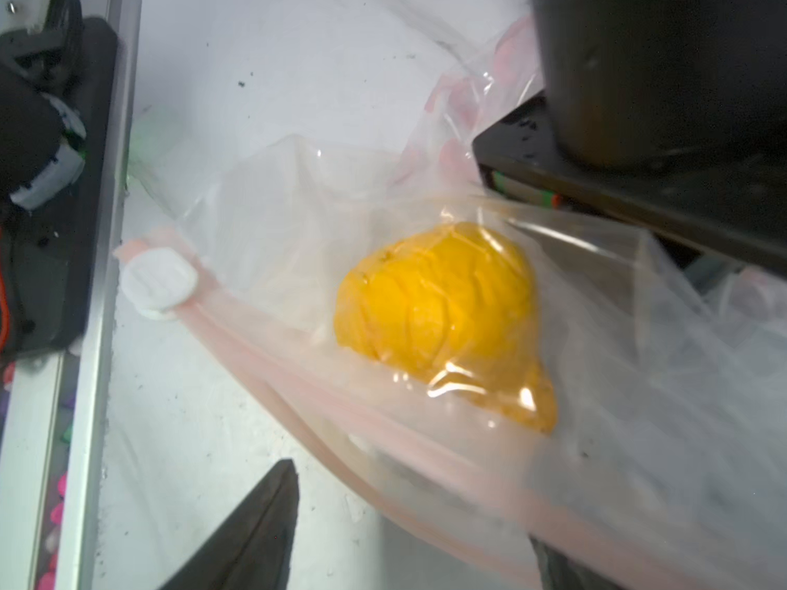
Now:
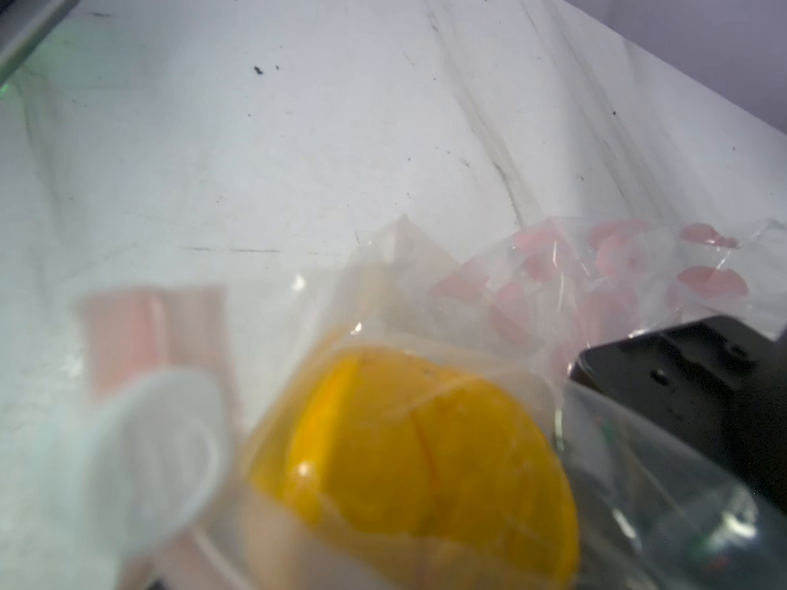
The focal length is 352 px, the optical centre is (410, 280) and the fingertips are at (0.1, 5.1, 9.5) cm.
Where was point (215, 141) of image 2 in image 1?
[237, 143]
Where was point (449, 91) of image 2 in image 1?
[381, 6]
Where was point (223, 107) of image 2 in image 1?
[232, 120]
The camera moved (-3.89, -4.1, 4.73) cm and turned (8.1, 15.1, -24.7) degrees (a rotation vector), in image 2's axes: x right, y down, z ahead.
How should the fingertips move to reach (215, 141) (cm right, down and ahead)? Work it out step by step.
Match in image 1: (237, 143)
Lens distortion: small
With the camera's turn undone = (237, 143) rotated by (-8.1, -15.1, 24.7) degrees = (197, 96)
Shift in y = 96 − 141 = -45 px
Pixels from centre = 96 − 280 = -184 px
Depth = (focal length × move down − pixels from centre × move ahead) ÷ shift = (352 × (-4.1) − (-184) × 4.73) ÷ (-45) = (-1443.2 − (-870.32)) ÷ (-45) = -572.88 ÷ (-45) = 12.7 cm
Right of the camera ≈ -7.0 cm
Down from the camera ≈ -4.7 cm
Offset = (right, down, depth) − fingertips = (-7.0, -4.7, 12.7) − (0.1, 5.1, 9.5) = (-7.1, -9.8, 3.2) cm
Would the fingertips close on that exact spot? no
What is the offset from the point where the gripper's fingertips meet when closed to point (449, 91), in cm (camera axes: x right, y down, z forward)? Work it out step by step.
Match in image 1: (381, 6)
Lens distortion: small, but non-square pixels can throw off triangulation
Depth ≈ 20.3 cm
Right of the camera ≈ 2.3 cm
Down from the camera ≈ -10.2 cm
Offset = (right, down, depth) − fingertips = (2.3, -10.2, 20.3) − (0.1, 5.1, 9.5) = (2.2, -15.3, 10.8) cm
Would the fingertips close on that exact spot? no
